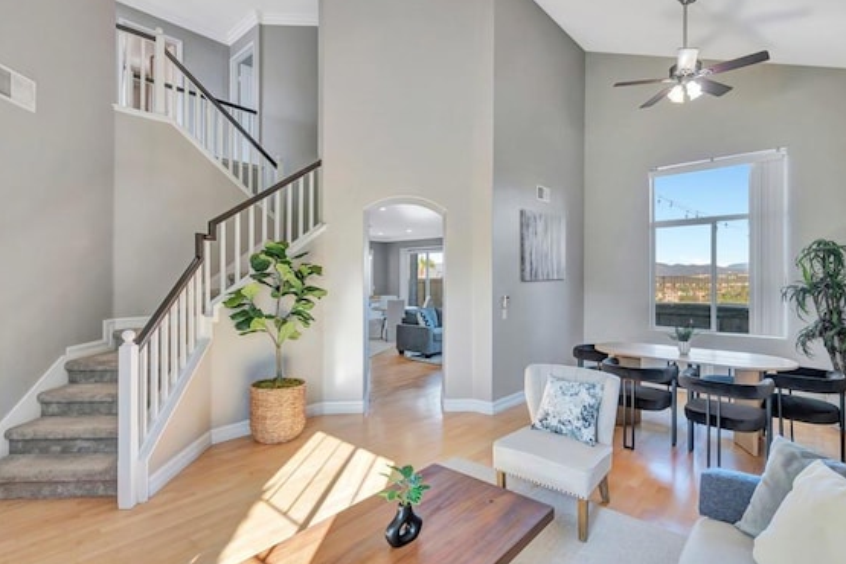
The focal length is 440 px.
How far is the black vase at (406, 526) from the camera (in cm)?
179.1
